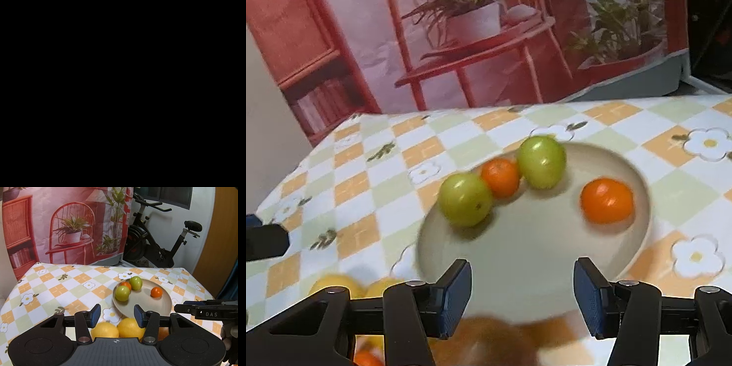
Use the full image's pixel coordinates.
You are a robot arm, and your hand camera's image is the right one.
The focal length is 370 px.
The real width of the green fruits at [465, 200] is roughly 5 cm.
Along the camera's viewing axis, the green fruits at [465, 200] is 32 cm out.
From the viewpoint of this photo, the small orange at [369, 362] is 22 cm away.
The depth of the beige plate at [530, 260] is 29 cm.
